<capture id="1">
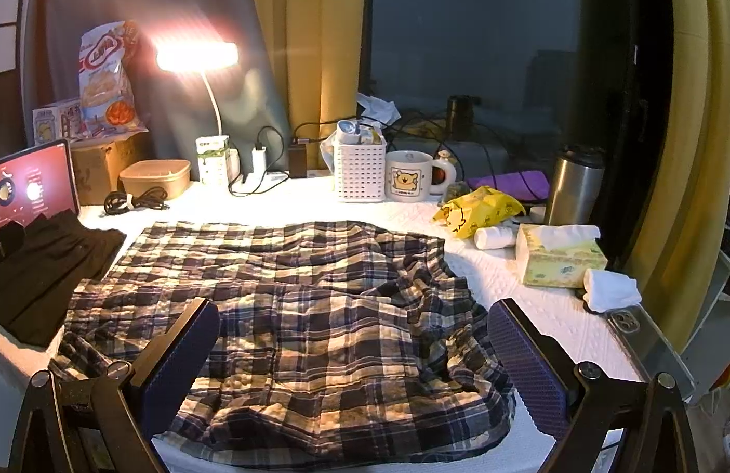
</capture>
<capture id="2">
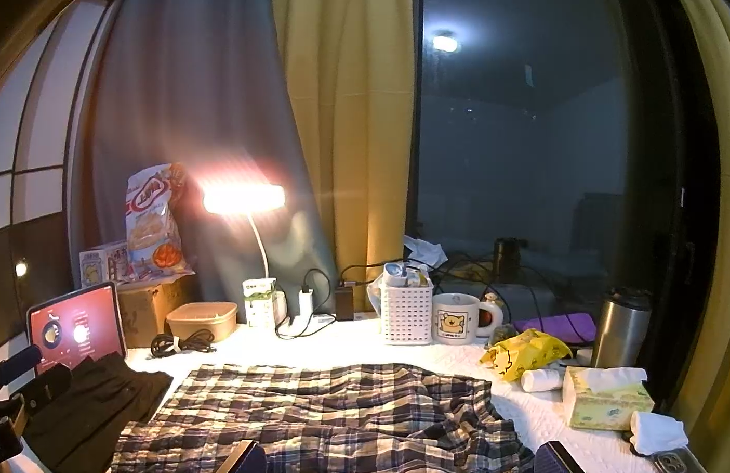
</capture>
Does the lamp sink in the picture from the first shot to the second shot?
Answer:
yes
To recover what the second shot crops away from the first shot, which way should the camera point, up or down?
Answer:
down
